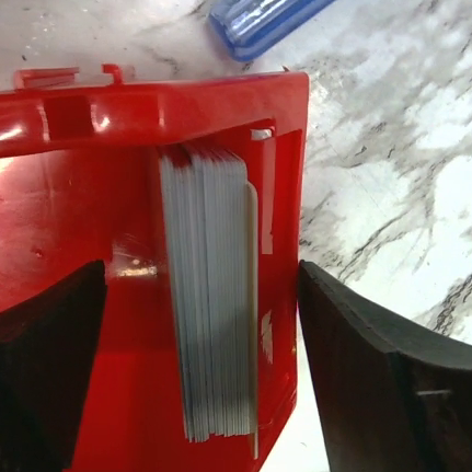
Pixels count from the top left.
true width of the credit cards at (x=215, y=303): 1 in
